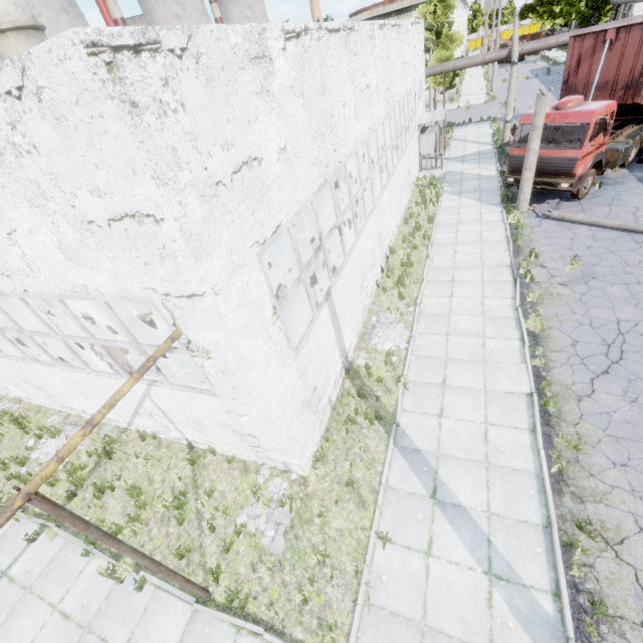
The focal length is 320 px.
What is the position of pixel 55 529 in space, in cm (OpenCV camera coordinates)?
(-642, 504, 777)

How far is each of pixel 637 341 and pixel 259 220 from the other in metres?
10.0

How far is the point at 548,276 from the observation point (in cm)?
1112

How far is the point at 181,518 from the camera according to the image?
7.30 meters

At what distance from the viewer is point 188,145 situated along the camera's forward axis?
3842 mm

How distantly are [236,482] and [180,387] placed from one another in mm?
2911

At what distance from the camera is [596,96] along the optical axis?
14.3m

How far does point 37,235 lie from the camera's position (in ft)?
15.8

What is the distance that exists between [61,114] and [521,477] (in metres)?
9.18

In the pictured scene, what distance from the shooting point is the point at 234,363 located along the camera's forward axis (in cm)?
532

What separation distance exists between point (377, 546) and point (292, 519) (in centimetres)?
183

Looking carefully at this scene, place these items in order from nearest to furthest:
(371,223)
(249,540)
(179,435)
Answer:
(249,540) → (179,435) → (371,223)

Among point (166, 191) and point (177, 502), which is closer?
point (166, 191)

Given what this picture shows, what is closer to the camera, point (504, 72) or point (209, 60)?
point (209, 60)

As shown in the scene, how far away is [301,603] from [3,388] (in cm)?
1333

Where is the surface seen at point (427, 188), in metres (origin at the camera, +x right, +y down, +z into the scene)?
(6.54, -8.22, 19.84)

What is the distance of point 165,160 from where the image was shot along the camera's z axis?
3.56 meters

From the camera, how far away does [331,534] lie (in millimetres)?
6383

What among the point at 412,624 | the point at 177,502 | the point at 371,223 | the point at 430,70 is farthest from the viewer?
the point at 430,70

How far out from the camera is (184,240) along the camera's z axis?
3.86m

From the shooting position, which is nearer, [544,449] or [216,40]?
[216,40]

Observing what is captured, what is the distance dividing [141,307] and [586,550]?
17160 mm

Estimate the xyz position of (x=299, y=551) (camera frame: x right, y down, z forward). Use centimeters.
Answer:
(-43, 459, 643)
